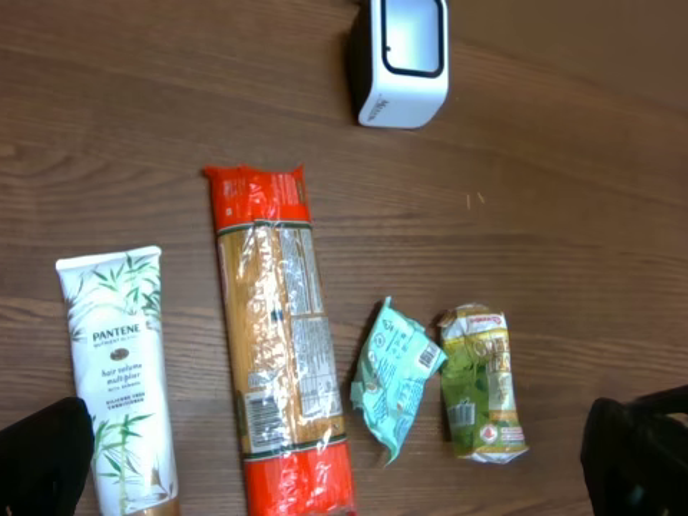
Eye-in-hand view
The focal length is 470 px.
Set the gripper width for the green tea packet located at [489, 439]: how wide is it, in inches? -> About 2.5 inches.
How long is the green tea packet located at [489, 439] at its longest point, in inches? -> About 5.4 inches.
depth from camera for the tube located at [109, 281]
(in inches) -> About 13.9 inches.
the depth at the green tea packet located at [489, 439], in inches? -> About 15.3 inches.
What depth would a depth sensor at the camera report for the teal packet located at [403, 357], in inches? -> About 16.4 inches.
